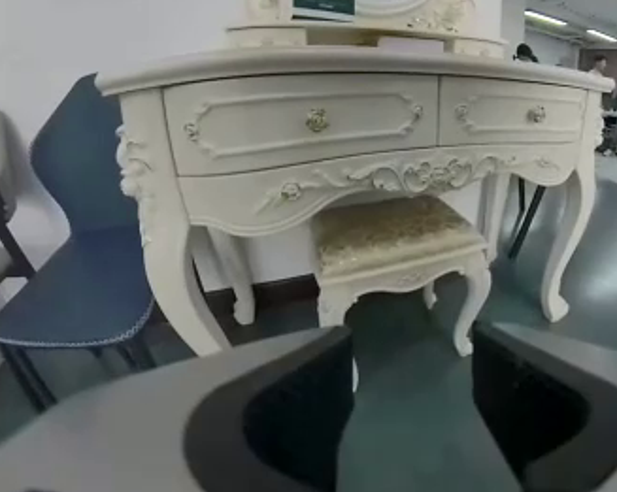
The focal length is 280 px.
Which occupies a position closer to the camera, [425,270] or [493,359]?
[493,359]

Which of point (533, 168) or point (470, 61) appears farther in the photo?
point (533, 168)

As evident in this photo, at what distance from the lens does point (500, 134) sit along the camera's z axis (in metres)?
0.385

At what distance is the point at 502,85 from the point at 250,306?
888 mm

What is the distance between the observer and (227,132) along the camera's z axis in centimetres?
35.2

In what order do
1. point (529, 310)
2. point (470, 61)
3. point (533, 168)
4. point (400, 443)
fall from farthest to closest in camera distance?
point (529, 310), point (400, 443), point (533, 168), point (470, 61)

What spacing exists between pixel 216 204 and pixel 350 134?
0.678 ft

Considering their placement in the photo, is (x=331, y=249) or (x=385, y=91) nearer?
(x=385, y=91)

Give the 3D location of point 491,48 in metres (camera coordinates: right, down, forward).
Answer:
(0.441, -0.516, 0.511)

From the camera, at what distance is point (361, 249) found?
0.508m

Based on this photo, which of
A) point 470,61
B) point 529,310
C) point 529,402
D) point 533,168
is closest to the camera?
point 529,402

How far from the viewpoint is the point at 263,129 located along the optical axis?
35.3cm

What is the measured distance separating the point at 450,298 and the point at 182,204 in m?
0.824

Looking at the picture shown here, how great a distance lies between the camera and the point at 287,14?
48.3 cm

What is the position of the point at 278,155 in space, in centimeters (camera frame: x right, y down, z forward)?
(-4.3, -11.6, 37.2)

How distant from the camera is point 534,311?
0.721 meters

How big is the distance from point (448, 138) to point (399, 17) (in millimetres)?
449

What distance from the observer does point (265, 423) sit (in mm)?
63

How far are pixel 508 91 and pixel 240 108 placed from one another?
0.422m

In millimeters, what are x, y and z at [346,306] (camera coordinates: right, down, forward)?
(66, 112, 532)

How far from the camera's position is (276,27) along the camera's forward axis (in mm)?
496

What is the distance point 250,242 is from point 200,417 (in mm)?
855

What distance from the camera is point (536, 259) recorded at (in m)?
0.915
